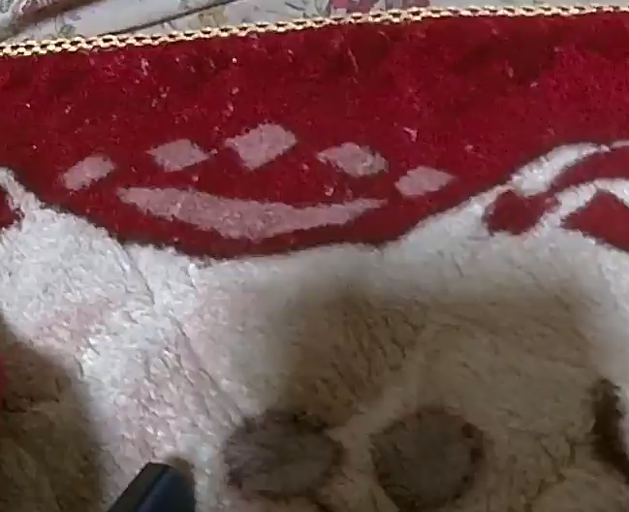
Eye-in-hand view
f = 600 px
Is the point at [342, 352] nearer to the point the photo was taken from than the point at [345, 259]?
Yep.

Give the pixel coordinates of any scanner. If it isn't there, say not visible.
not visible

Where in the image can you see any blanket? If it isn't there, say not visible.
[462, 340]

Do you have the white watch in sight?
Nope.

